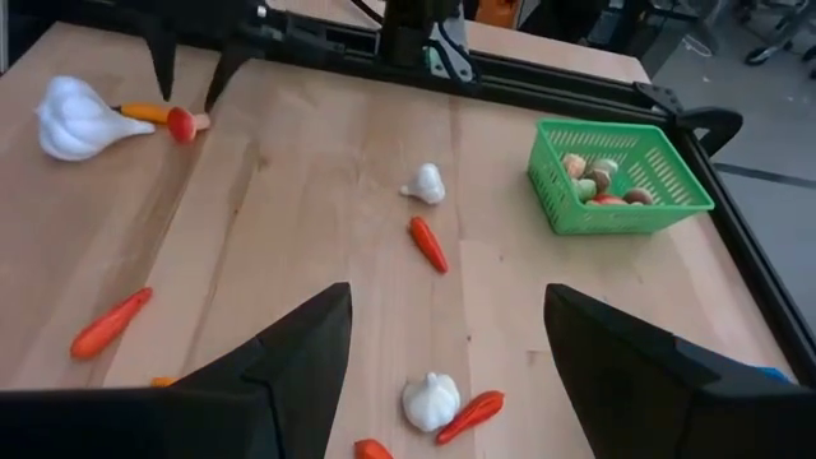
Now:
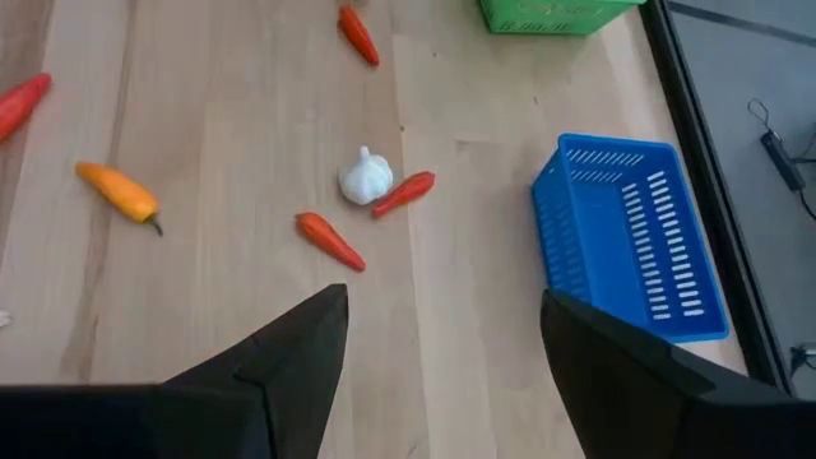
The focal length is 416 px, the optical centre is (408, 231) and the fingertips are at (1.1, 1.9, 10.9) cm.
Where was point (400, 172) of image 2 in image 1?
[467, 391]
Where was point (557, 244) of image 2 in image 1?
out of view
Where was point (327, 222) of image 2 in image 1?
[387, 452]
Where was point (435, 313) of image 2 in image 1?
out of view
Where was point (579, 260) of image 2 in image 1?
out of view
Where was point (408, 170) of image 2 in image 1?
[475, 388]
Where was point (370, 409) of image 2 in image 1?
out of view
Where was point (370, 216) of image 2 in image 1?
[433, 441]
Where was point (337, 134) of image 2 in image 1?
[402, 346]
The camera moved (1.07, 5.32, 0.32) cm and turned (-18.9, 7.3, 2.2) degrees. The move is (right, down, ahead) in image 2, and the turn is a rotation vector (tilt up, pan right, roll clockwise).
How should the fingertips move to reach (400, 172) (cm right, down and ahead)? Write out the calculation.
Match in image 1: (467, 391)
Lens distortion: small
Corrected for the turn = (467, 391) rotated by (18.9, -7.3, -2.2) degrees = (414, 244)
Disparity in y = 244 - 172 = 72 px
Pixels from centre = 244 - 231 = 13 px
Depth = (focal length * move down - pixels from centre * move ahead) / disparity = (416 * 5.32 - 13 * 0.32) / 72 = (2213.12 - 4.16) / 72 = 2208.96 / 72 = 30.7 cm
Right of the camera = (x - centre x) * depth / focal length = (400 - 408) * 30.7 / 416 = -0.6 cm
Down from the camera = (y - centre y) * depth / focal length = (172 - 231) * 30.7 / 416 = -4.4 cm
Offset = (right, down, depth) - fingertips = (-0.6, -4.4, 30.7) - (1.1, 1.9, 10.9) = (-1.7, -6.3, 19.8) cm
Between the fingers? no
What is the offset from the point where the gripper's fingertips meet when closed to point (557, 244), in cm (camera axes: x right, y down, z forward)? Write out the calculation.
Match in image 1: out of view, so can't triangulate
Depth by eye ~ 30.6 cm
Right of the camera = (x - centre x) * depth / focal length = (557 - 408) * 30.6 / 416 = 11.0 cm
Down from the camera = (y - centre y) * depth / focal length = (244 - 231) * 30.6 / 416 = 1.0 cm
Offset = (right, down, depth) - fingertips = (11.0, 1.0, 30.6) - (1.1, 1.9, 10.9) = (9.9, -0.9, 19.7) cm
Between the fingers? no
